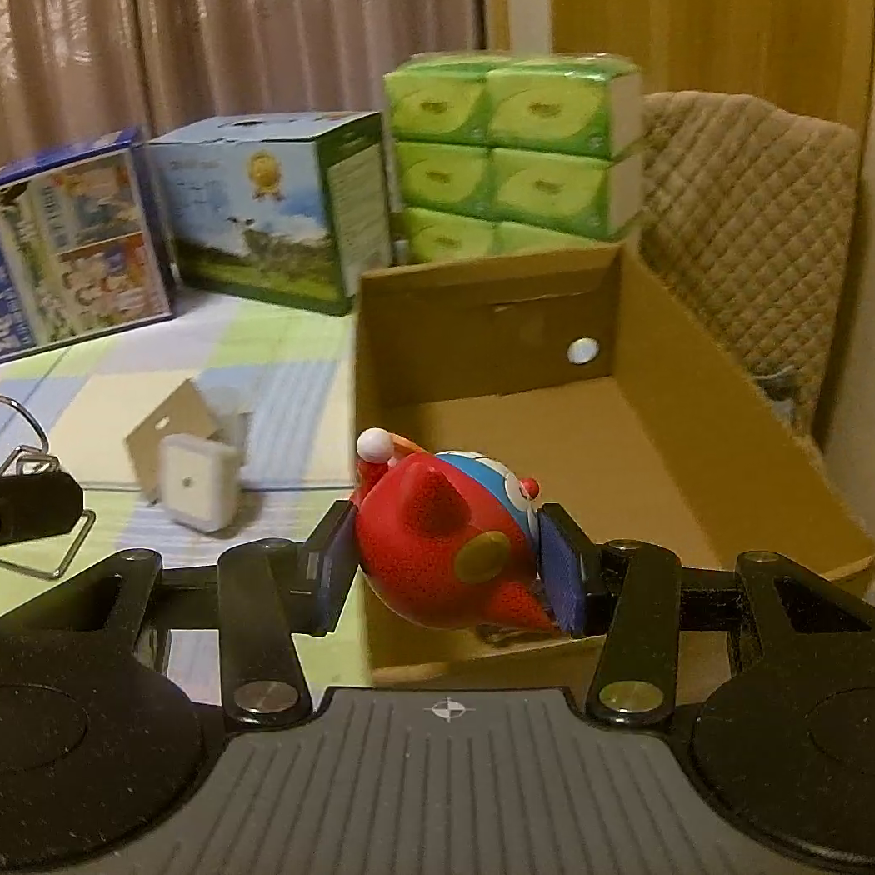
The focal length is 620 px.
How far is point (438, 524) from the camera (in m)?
0.115
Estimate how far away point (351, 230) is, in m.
0.641
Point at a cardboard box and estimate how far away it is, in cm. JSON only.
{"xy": [275, 203], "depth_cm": 61.8}
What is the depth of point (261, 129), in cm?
61.7
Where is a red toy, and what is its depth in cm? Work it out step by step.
Location: (447, 527)
Opposite edges: (355, 527), (536, 532)
Size in pixels = sqrt((536 - 355)^2 + (532 - 527)^2) = 181 px
Actual size ≈ 3.6 cm
Depth = focal length * actual size / size in pixels = 620 * 3.6 / 181 = 12.3 cm
